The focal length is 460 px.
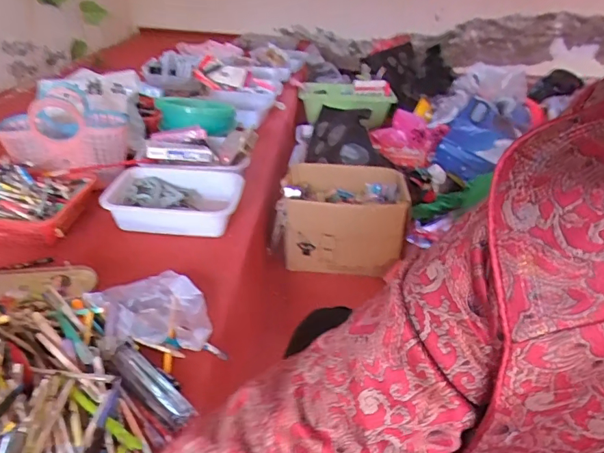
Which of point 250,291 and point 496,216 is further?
point 250,291

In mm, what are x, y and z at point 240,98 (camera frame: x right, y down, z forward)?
(-234, -487, 1731)

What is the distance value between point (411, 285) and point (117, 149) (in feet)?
3.621

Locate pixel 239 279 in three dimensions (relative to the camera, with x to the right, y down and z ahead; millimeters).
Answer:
(-145, 121, 1052)

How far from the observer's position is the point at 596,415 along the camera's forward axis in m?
0.177

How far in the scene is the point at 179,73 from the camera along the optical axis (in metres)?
1.960

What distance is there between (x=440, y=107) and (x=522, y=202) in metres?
1.967

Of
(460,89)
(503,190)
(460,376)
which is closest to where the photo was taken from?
(503,190)

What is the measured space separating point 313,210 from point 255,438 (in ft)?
2.841

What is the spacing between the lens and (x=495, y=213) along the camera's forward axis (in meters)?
0.183

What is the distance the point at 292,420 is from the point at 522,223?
0.147m

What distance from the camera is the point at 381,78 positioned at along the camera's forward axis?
228.6cm

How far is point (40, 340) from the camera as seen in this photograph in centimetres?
65.2

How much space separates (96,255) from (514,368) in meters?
0.974

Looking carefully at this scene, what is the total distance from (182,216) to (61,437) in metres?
0.494

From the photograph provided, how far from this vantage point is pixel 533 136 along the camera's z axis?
0.182 m

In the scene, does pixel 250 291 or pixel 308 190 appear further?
pixel 308 190

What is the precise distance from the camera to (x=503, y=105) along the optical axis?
6.156 ft

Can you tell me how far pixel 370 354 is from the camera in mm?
226

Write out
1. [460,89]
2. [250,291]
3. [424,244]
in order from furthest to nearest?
[460,89], [424,244], [250,291]

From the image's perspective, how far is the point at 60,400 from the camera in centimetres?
58.4

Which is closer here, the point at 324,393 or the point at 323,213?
the point at 324,393

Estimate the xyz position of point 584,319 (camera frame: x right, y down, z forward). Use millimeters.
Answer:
(98, 32, 162)
